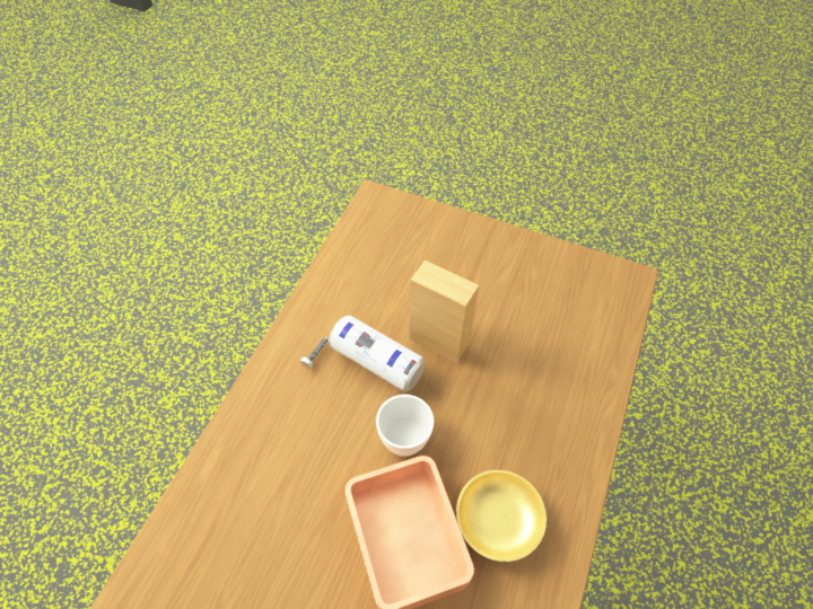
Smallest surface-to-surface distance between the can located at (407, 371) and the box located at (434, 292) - 3.1 centimetres
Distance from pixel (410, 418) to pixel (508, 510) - 17.3 centimetres
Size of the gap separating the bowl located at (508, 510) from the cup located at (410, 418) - 7.1 centimetres
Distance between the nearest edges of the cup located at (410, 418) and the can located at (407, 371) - 2.4 centimetres
